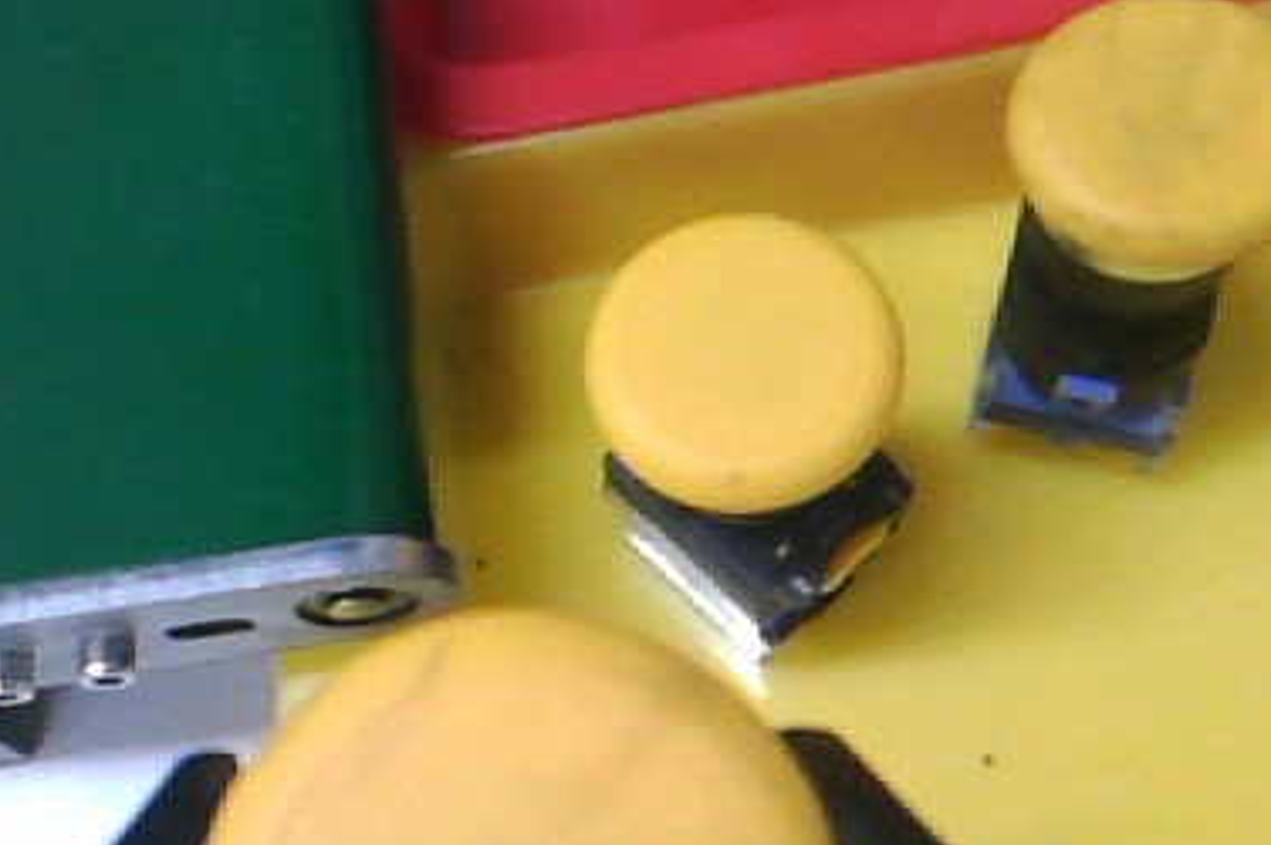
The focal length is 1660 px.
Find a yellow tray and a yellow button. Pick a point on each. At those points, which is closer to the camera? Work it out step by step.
Yellow tray: pixel (1235, 701), depth ≈ 24.9 cm
Yellow button: pixel (1167, 116), depth ≈ 19.9 cm
Comparison: 19.9 < 24.9
Closer: yellow button
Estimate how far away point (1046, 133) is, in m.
0.202
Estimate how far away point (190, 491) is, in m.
0.211
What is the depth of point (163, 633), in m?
0.215
